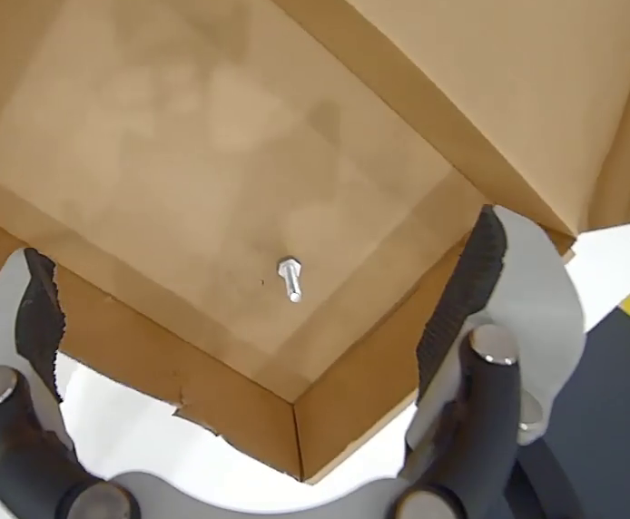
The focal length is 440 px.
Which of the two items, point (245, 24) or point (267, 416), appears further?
point (267, 416)

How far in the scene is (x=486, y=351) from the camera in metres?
0.08

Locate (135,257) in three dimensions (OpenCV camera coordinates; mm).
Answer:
(-117, -1, 265)

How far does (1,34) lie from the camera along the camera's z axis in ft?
0.65

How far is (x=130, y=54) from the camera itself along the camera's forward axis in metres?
0.21

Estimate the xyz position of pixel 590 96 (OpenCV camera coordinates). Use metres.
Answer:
(0.142, -0.084, 0.231)

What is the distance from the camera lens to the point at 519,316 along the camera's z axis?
92mm

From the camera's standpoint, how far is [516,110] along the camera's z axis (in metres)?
0.20

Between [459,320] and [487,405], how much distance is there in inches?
0.88

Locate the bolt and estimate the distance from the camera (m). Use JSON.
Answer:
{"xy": [288, 280], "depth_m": 0.280}

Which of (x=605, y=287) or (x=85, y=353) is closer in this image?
(x=85, y=353)

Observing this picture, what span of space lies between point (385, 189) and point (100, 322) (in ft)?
0.62

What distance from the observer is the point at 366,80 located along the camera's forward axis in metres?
0.23

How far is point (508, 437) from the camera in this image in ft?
0.25

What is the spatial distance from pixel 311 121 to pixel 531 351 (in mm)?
188

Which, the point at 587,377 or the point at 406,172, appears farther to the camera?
the point at 587,377

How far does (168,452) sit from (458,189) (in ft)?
0.97

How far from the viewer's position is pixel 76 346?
225 mm
